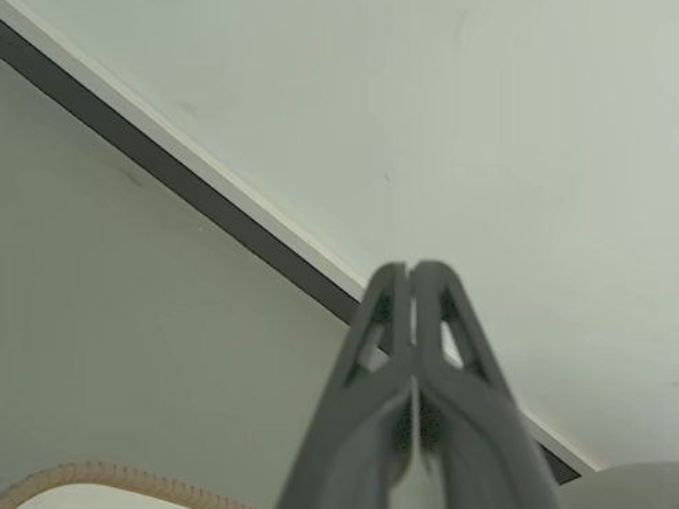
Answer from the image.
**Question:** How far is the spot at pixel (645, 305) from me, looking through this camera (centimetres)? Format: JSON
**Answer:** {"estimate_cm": 77.2}

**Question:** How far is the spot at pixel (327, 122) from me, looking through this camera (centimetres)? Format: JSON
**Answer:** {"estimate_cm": 69.2}

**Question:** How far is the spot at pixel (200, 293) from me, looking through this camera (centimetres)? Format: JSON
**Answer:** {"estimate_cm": 73.5}

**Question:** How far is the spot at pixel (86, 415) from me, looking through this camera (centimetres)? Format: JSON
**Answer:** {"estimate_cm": 57.9}

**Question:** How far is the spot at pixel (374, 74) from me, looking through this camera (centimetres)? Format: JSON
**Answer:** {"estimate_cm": 65.1}

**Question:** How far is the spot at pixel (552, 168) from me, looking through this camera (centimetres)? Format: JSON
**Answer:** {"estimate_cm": 68.1}

